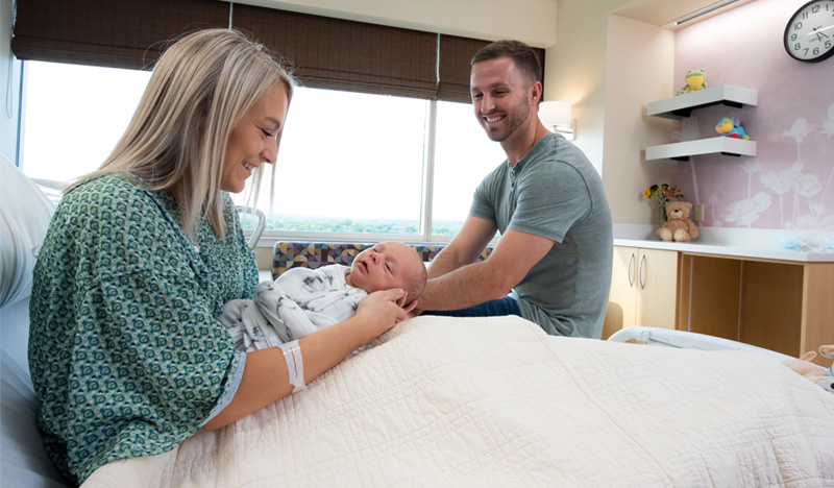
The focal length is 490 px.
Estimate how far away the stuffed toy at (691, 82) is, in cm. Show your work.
Edge pixels: (675, 94), (707, 86)
True size ~ 22.9 cm
Size in pixels = sqrt((707 - 675)**2 + (94 - 86)**2) = 33 px
Distance from the camera = focal length * true size / size in pixels = 490 * 22.9 / 33 = 340.0 cm
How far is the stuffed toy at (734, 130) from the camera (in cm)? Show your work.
Edge pixels: (715, 130), (749, 135)
True size ~ 22.6 cm
Size in pixels = sqrt((749 - 715)**2 + (135 - 130)**2) = 34 px
Distance from the camera = focal length * true size / size in pixels = 490 * 22.6 / 34 = 325.7 cm
